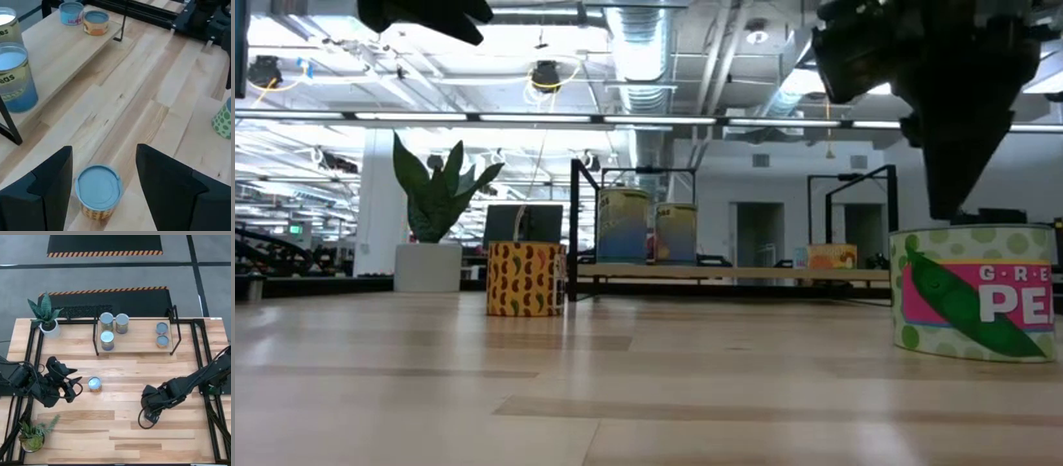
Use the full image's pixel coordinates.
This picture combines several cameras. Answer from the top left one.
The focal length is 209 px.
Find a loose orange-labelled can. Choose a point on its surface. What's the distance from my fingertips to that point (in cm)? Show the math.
Where the fingertips would meet: pixel (104, 154), depth ~ 11.0 cm
Loose orange-labelled can: pixel (98, 191), depth ~ 28.4 cm
Ahead = object depth - fingertip depth = 28.4 - 11.0 = 17.4 cm
Right of the fingertips ~ 0.8 cm
Down from the fingertips ~ 8.2 cm
Total distance = sqrt(ahead**2 + right**2 + down**2) = sqrt(17.4**2 + 0.8**2 + 8.2**2) = 19.3 cm
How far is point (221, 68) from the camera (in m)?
0.522
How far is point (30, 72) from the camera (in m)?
0.335
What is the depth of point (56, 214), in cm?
7.2
